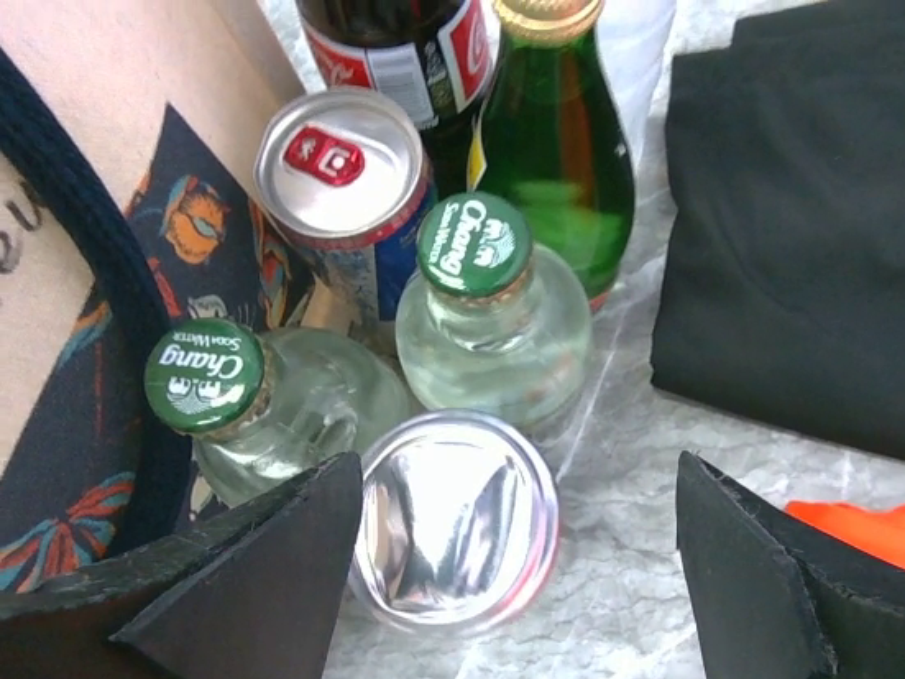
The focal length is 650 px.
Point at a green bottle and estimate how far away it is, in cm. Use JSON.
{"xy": [549, 152], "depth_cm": 20.0}
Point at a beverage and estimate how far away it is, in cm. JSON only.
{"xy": [345, 188], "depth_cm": 19.3}
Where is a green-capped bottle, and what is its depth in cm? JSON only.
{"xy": [280, 401], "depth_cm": 15.2}
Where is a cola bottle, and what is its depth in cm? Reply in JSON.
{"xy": [414, 50], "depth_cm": 19.3}
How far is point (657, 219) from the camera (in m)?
0.33
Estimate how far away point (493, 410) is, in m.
0.20
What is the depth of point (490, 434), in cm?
15.8
